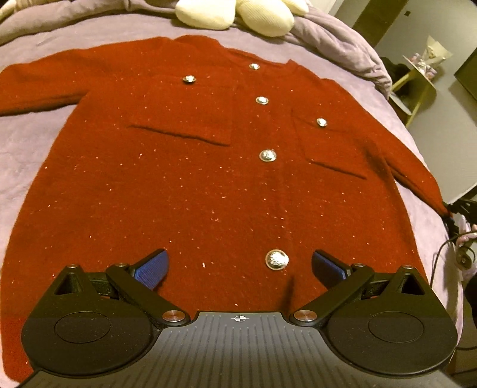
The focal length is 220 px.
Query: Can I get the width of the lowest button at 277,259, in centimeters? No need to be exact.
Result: That'd be about 2 centimeters.
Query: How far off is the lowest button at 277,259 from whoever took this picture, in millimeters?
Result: I'd say 174 millimeters.
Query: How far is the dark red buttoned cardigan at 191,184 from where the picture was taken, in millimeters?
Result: 191 millimeters, roughly.
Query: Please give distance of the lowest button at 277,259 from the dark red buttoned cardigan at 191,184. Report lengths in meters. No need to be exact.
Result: Looks like 0.10 meters.
